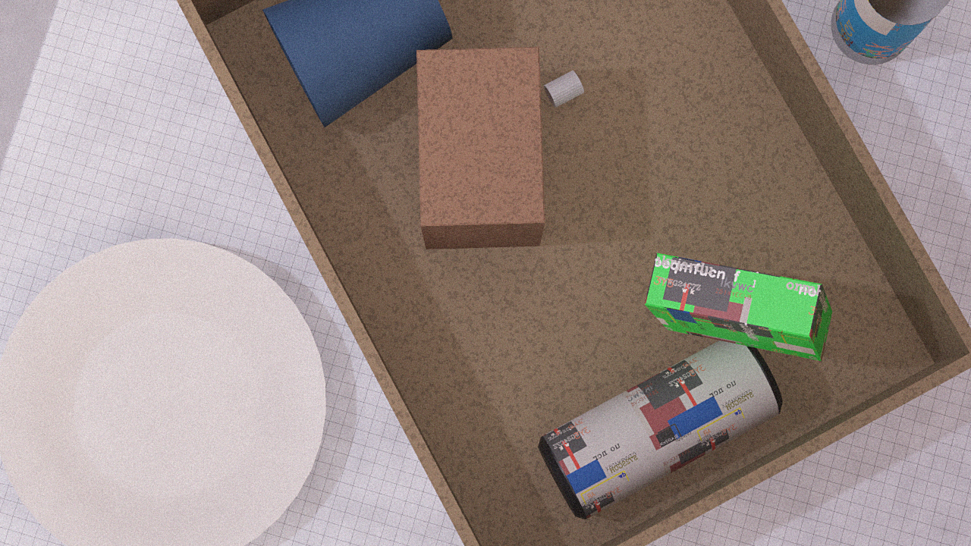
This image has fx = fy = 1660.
Tell me how far into the scene the box located at (480, 148) sits, measured from the camera. (Unit: cm) Reply in plain English.
Answer: 90.8 cm.
At what distance from the camera does the cup located at (353, 45) appear? (Unit: cm) Reply in plain English.
Answer: Approximately 93.5 cm.
Tell me the distance from the viewpoint to the plate located at (160, 399). (Unit: cm) Reply in plain English.
Answer: Somewhere near 97.7 cm.
the camera and the can located at (660, 425) less than 200 cm apart? Reply YES or NO.
Answer: YES
